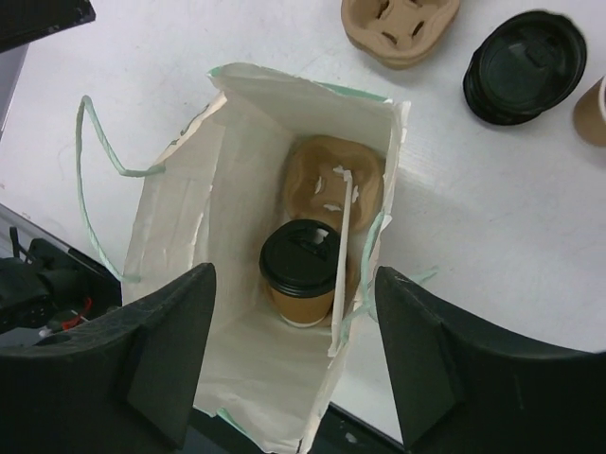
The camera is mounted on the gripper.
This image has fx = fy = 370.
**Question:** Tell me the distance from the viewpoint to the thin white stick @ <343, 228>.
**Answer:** ~38.5 centimeters.

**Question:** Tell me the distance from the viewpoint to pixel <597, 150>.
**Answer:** ~38.8 centimeters.

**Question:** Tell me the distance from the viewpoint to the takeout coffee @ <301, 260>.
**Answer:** ~36.7 centimeters.

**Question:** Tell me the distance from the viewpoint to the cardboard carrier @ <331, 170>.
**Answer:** ~45.9 centimeters.

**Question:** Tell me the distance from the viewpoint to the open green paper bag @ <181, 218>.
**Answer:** ~26.1 centimeters.

